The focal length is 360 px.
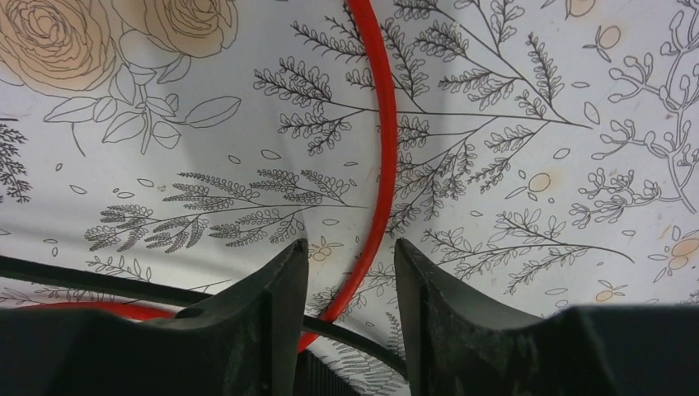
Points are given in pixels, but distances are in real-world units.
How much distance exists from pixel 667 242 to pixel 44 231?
0.273 m

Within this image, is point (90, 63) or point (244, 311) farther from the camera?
point (90, 63)

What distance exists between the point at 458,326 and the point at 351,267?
4.01 inches

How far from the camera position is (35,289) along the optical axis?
0.154 meters

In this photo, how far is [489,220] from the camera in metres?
0.153

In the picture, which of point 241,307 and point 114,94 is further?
point 114,94

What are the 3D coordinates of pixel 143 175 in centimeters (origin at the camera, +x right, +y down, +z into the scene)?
(-7.6, -1.0, 12.9)

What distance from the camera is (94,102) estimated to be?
4.51 inches

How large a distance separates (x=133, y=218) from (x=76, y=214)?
2.1 centimetres

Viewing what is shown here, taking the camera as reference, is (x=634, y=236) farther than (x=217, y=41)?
Yes

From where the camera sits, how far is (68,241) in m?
0.142

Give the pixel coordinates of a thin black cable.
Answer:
(83, 274)

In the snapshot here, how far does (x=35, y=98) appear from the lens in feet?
0.369

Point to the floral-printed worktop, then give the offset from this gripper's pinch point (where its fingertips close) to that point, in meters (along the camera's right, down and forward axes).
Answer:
(527, 99), offset (0.063, -0.055, -0.024)

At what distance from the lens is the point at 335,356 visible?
0.194 metres

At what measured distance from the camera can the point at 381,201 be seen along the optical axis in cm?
14.1

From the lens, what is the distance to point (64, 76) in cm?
11.0

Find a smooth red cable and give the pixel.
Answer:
(388, 148)

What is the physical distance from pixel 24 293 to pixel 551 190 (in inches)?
9.07

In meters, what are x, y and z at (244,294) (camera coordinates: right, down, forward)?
(-0.027, 0.023, 0.088)
